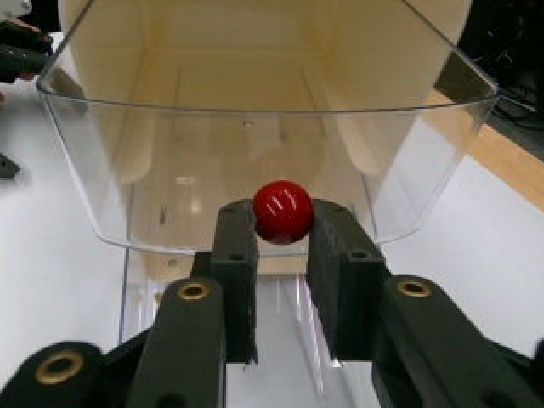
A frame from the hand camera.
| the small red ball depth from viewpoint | 10 cm. |
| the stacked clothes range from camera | Not in this picture. |
